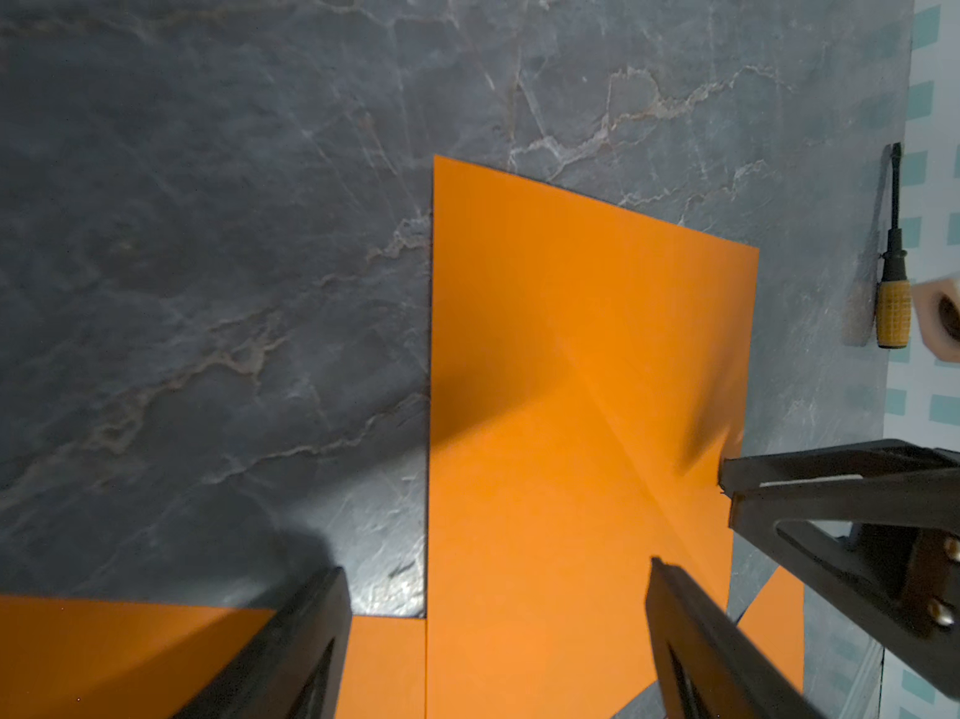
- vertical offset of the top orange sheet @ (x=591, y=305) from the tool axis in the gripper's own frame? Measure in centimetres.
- Up: 4 centimetres
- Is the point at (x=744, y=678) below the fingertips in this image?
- Yes
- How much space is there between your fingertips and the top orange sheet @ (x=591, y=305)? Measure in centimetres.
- 9 centimetres
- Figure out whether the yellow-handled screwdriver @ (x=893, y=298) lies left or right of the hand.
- Right
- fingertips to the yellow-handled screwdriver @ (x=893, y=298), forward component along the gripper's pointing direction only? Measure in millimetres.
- 279 millimetres
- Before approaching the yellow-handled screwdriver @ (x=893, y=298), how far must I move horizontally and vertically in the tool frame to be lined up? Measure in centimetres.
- Right: 34 centimetres, then down: 3 centimetres
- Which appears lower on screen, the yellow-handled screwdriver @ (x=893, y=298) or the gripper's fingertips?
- The gripper's fingertips
